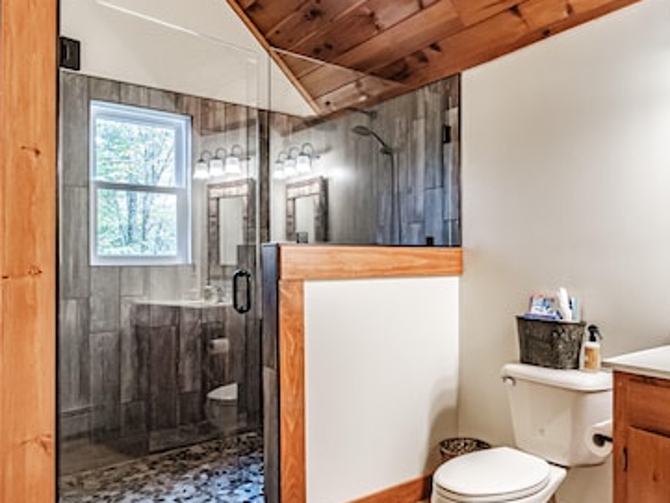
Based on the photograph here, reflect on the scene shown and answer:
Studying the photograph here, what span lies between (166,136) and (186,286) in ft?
2.31

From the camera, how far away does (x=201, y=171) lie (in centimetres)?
252

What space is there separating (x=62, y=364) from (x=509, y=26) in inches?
89.0

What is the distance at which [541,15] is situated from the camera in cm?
225

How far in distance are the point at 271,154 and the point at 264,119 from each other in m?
0.17

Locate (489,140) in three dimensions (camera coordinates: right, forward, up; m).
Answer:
(0.78, 2.59, 0.55)

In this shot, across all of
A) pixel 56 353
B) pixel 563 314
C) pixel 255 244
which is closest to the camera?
pixel 56 353

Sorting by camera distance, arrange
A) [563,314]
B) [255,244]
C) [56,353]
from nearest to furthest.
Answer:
1. [56,353]
2. [563,314]
3. [255,244]

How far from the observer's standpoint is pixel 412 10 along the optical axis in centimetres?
256

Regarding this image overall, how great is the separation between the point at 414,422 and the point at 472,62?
1838 millimetres

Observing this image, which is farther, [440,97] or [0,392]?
[440,97]

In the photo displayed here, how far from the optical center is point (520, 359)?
2.24 m

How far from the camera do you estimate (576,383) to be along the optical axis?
6.13 feet

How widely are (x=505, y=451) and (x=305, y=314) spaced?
970mm

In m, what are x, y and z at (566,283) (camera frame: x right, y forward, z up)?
(1.01, 2.21, -0.14)

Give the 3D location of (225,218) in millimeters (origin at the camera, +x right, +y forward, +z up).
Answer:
(-501, 2552, 155)

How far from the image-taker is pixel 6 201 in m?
1.67

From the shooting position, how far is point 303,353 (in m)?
2.26

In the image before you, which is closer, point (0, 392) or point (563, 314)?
point (0, 392)

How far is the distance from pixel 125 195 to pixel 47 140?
58 cm

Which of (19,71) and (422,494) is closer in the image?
(19,71)

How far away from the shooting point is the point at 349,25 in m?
2.86

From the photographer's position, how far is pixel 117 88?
233cm
